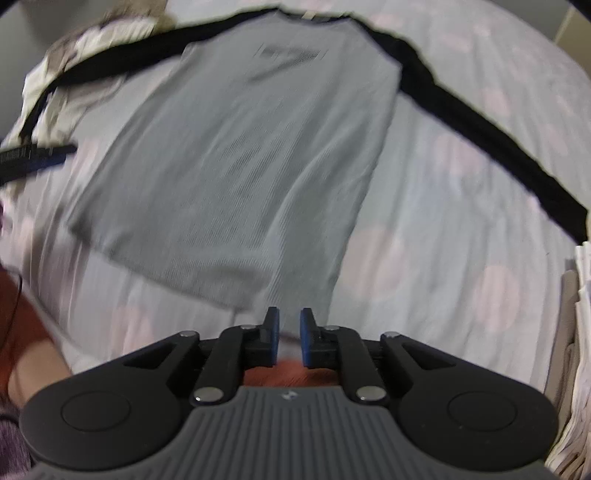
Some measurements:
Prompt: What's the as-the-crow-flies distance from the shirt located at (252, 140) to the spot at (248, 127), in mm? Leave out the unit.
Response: 21

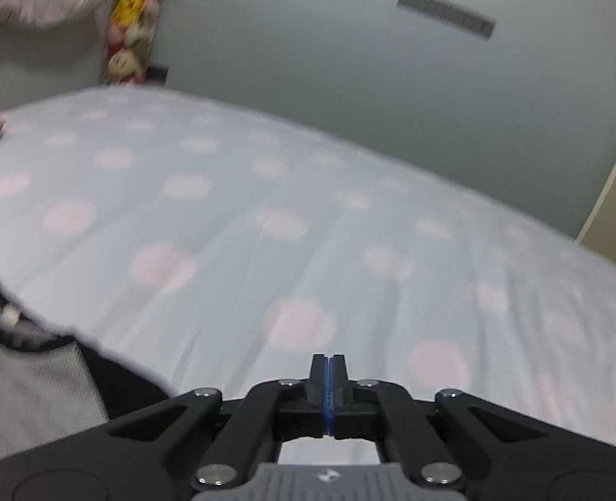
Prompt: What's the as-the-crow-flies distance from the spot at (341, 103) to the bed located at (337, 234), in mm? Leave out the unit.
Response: 1094

